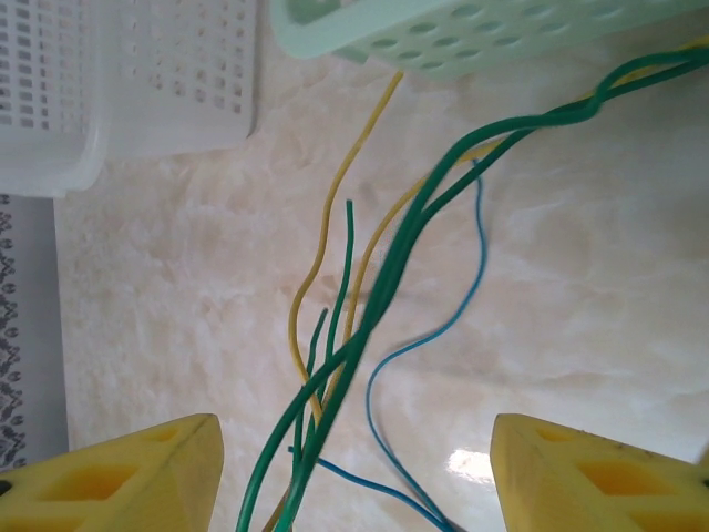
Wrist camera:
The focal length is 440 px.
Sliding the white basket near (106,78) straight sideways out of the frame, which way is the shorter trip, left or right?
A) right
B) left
B)
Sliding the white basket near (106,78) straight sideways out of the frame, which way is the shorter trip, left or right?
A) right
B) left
B)
